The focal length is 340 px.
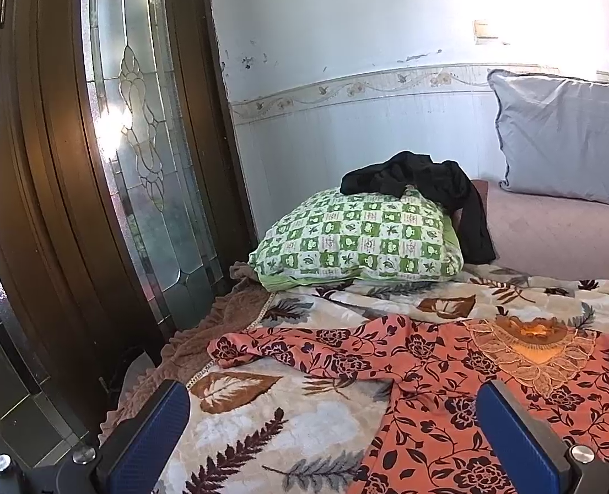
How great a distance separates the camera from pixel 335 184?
50.85 inches

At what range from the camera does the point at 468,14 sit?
801mm

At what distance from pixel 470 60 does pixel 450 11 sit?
0.188 m

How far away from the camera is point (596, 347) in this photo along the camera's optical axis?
45.5 centimetres

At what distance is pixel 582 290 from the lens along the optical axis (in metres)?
0.614

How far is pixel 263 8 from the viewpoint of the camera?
1126 mm

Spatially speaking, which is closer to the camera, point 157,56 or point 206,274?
point 157,56

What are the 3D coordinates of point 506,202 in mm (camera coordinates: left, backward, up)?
(-541, -797, 135)

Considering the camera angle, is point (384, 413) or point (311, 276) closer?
point (384, 413)

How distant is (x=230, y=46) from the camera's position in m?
1.267

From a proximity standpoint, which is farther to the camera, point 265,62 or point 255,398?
point 265,62

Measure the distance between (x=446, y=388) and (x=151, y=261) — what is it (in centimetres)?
96.3

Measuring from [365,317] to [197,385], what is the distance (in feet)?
1.217

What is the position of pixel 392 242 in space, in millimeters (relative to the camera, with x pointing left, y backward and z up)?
(-201, -760, 13)

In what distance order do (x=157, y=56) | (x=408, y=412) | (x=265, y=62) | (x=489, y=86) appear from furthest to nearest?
(x=265, y=62) → (x=157, y=56) → (x=489, y=86) → (x=408, y=412)

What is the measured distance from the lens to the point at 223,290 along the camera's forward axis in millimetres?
1364

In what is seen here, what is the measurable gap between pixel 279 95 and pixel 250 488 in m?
1.285

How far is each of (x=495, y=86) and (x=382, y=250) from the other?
24.49 inches

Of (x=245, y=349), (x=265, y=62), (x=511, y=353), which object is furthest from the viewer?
(x=265, y=62)

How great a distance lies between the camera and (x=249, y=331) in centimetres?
71.1

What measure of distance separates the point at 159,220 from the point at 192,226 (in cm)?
15.0

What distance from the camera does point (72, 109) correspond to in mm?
746

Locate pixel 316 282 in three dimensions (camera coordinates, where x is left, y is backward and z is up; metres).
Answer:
(-0.030, -0.832, -0.088)
